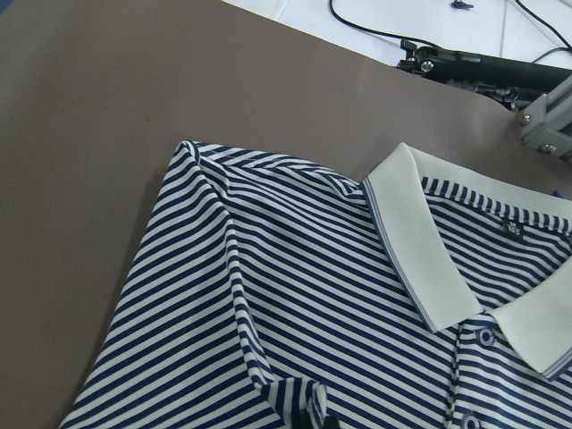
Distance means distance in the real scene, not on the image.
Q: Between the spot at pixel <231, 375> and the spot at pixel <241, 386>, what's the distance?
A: 0.007 meters
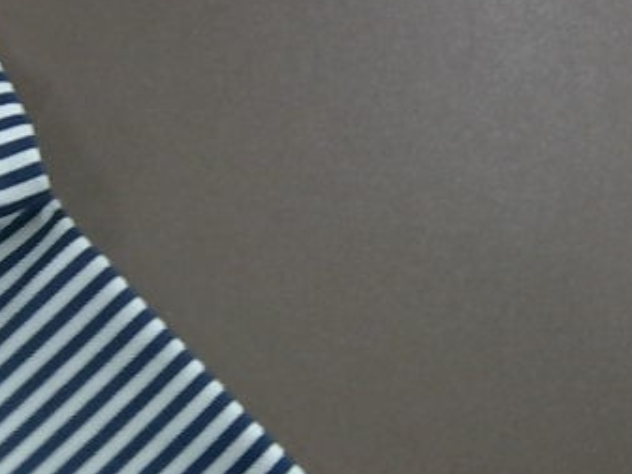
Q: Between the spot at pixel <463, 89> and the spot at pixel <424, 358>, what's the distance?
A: 0.064 meters
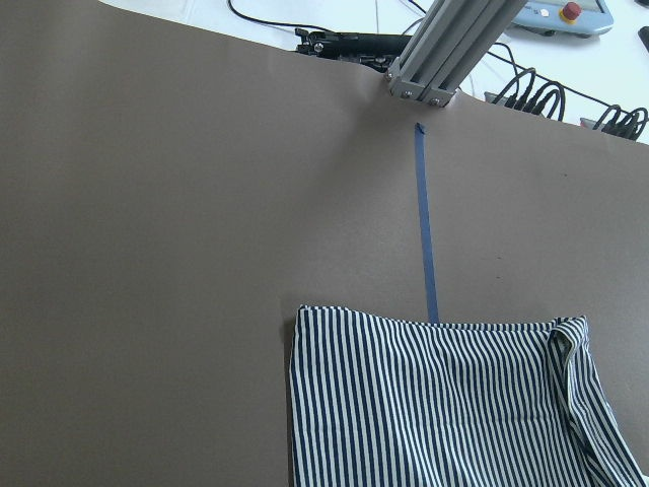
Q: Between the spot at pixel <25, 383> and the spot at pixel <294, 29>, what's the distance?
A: 0.532 meters
